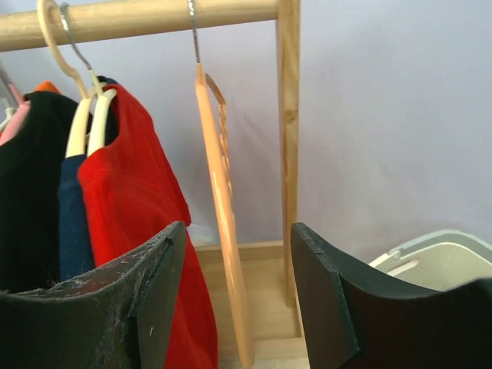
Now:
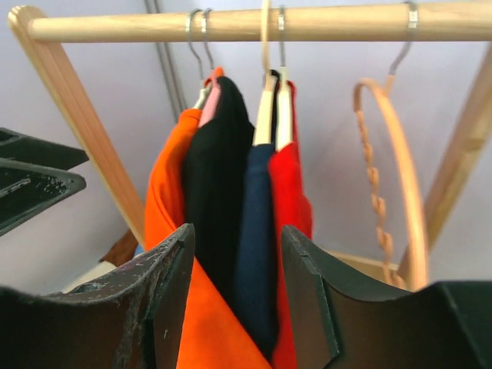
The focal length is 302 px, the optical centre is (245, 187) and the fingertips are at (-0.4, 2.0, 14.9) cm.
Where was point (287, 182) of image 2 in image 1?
[97, 192]
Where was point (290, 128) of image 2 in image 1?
[102, 133]
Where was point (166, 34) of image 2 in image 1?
out of view
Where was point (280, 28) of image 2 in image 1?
[65, 29]
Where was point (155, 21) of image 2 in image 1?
out of view
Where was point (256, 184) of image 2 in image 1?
[69, 201]
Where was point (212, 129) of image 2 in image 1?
[12, 150]
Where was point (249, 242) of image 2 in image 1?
[69, 267]
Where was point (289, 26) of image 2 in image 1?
[76, 25]
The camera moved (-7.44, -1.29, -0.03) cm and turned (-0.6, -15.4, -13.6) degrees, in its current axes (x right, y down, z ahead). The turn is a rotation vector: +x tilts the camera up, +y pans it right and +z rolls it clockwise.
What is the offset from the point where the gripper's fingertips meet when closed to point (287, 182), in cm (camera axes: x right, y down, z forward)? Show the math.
Match in image 1: (97, 192)
Lens distortion: small
With the camera's turn undone = (97, 192) rotated by (0.6, 15.4, 13.6) degrees = (190, 166)
Disparity in x = 190 − 287 = -97 px
Pixels from centre = 190 − 245 = -55 px
Depth = (focal length × move right − pixels from centre × move ahead) / disparity = (302 × (-7.44) − (-55) × (-0.03)) / (-97) = (-2246.88 − 1.65) / (-97) = -2248.53 / (-97) = 23.2 cm
Right of the camera = (x − centre x) × depth / focal length = (287 − 245) × 23.2 / 302 = 3.2 cm
Down from the camera = (y − centre y) × depth / focal length = (182 − 187) × 23.2 / 302 = -0.4 cm
Offset = (right, down, depth) − fingertips = (3.2, -0.4, 23.2) − (-0.4, 2.0, 14.9) = (3.6, -2.4, 8.3) cm
Between the fingers? no
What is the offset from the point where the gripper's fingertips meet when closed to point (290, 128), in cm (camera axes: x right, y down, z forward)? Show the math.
Match in image 1: (102, 133)
Lens distortion: small
With the camera's turn undone = (102, 133) rotated by (0.6, 15.4, 13.6) degrees = (206, 113)
Disparity in x = 206 − 290 = -84 px
Pixels from centre = 206 − 245 = -39 px
Depth = (focal length × move right − pixels from centre × move ahead) / disparity = (302 × (-7.44) − (-39) × (-0.03)) / (-84) = (-2246.88 − 1.17) / (-84) = -2248.05 / (-84) = 26.8 cm
Right of the camera = (x − centre x) × depth / focal length = (290 − 245) × 26.8 / 302 = 4.0 cm
Down from the camera = (y − centre y) × depth / focal length = (128 − 187) × 26.8 / 302 = -5.2 cm
Offset = (right, down, depth) − fingertips = (4.0, -5.2, 26.8) − (-0.4, 2.0, 14.9) = (4.4, -7.2, 11.9) cm
Between the fingers? no
